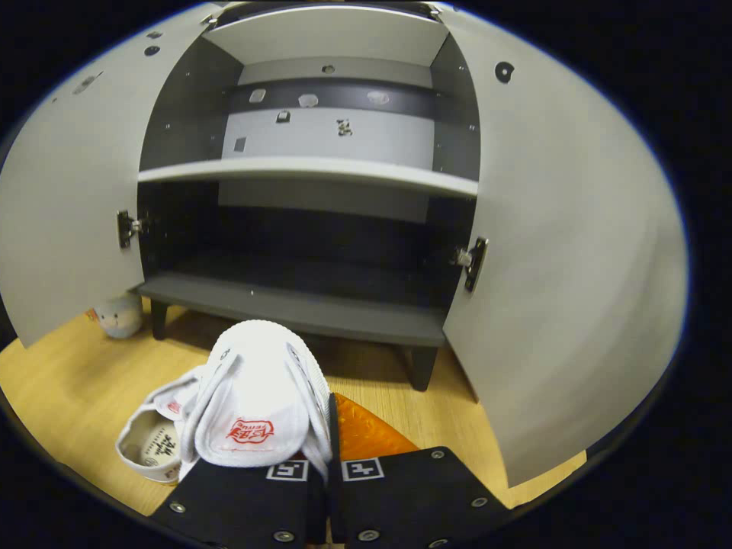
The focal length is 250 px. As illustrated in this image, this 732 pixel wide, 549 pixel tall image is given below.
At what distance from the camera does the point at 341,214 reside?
501 mm

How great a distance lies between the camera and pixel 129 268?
0.22 metres

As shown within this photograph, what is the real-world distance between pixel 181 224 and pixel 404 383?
1.644 feet

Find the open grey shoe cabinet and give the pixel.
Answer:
(304, 305)

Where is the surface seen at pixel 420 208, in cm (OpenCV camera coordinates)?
(12.2, -16.0, 50.4)

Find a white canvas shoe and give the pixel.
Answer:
(258, 396)

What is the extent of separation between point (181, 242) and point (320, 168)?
1.083ft

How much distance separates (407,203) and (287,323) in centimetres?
38.3

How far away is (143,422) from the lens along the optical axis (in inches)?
4.72

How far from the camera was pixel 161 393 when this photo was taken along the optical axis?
149 millimetres

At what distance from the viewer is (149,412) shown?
0.13 metres

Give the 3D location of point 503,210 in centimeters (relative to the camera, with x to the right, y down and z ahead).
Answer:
(13.0, -6.5, 19.3)

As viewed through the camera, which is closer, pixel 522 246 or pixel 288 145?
pixel 522 246

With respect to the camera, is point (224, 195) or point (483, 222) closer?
point (483, 222)

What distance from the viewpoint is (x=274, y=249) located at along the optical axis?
0.51m

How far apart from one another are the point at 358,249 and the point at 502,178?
365mm

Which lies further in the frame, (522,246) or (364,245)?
(364,245)

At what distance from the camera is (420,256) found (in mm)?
525

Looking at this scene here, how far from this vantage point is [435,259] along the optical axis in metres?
0.43
